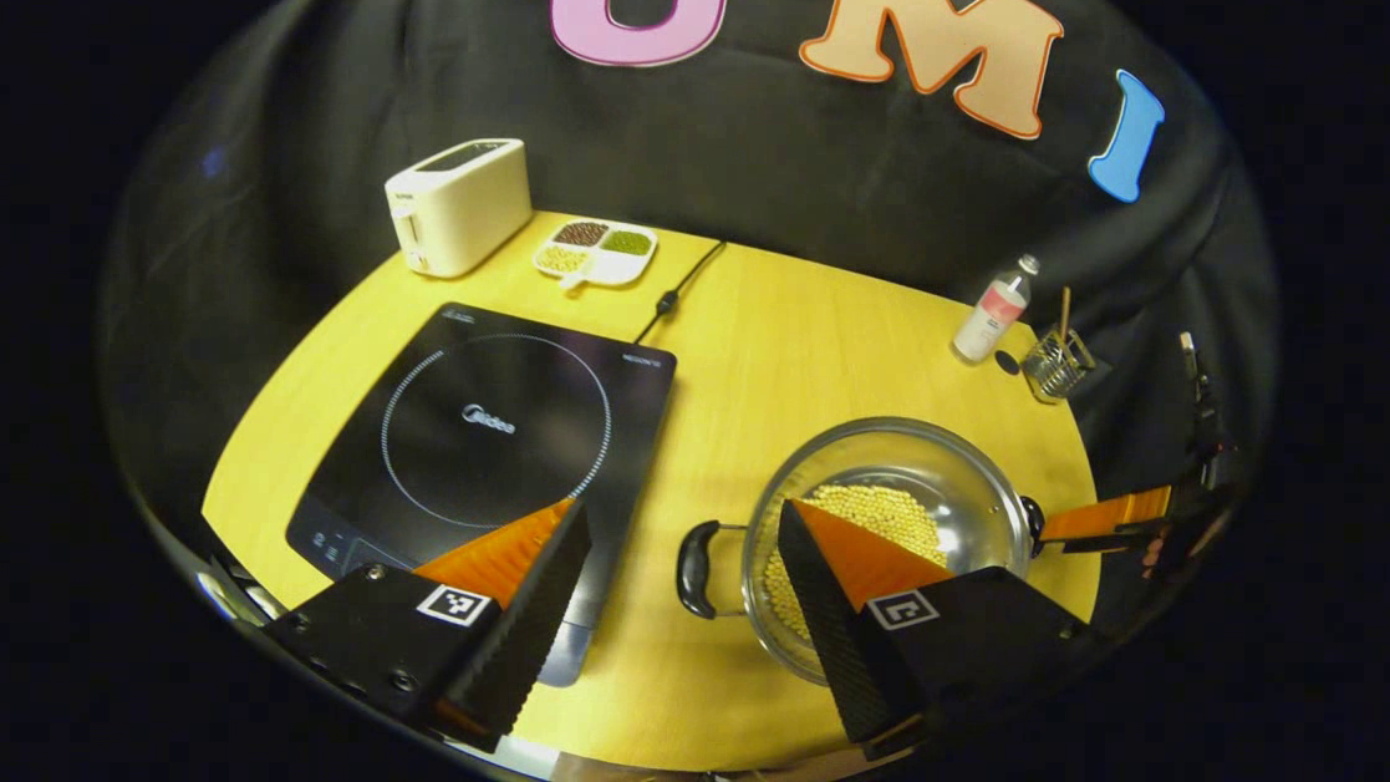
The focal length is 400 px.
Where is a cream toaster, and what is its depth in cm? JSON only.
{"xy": [457, 206], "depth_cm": 40.3}
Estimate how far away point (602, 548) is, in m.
0.224
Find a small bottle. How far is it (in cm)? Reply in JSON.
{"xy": [993, 313], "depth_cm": 39.3}
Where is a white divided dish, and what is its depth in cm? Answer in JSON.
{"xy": [595, 252], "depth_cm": 52.8}
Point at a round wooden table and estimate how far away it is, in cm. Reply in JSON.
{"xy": [762, 359], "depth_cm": 43.0}
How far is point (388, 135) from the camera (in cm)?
47.0
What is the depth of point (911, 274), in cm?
56.0
